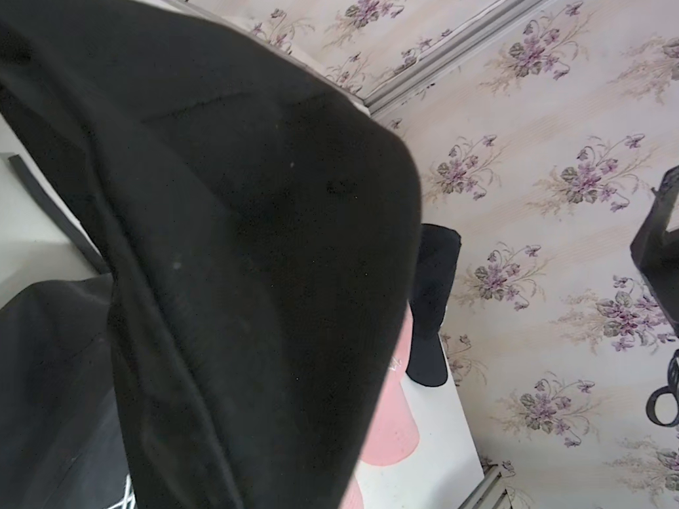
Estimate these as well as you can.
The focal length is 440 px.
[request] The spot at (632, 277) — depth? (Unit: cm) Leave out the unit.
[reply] 80.5
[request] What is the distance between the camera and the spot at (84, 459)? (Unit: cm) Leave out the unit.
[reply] 23.0
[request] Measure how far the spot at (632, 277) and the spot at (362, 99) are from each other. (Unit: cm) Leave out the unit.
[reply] 59.3
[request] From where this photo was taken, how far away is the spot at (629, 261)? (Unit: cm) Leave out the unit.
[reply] 80.8
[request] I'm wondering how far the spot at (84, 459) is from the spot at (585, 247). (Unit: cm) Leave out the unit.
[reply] 83.3
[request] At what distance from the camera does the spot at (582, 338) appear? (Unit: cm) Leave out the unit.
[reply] 83.8
